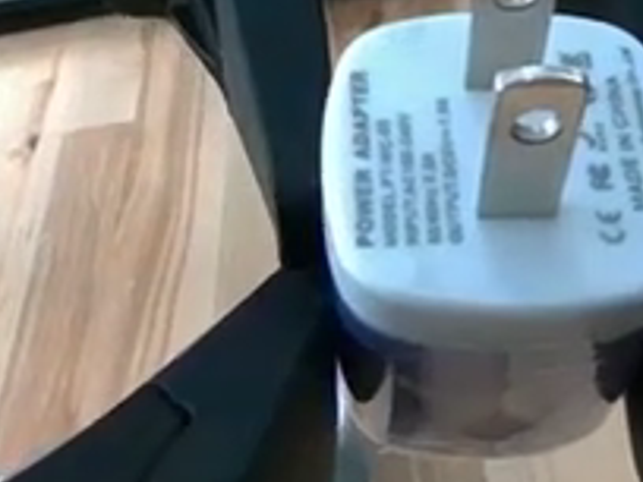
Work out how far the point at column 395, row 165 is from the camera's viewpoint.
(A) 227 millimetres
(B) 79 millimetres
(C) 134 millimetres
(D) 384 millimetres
B
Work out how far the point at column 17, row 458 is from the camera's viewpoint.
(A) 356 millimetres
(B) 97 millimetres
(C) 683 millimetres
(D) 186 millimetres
A
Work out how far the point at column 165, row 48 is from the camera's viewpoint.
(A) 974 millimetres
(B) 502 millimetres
B
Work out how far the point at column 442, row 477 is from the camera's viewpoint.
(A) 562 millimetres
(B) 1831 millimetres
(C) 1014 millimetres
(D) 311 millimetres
D
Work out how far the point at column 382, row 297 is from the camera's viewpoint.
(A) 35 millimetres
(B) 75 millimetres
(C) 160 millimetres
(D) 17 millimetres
B
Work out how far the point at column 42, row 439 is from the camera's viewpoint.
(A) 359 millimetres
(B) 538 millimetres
A
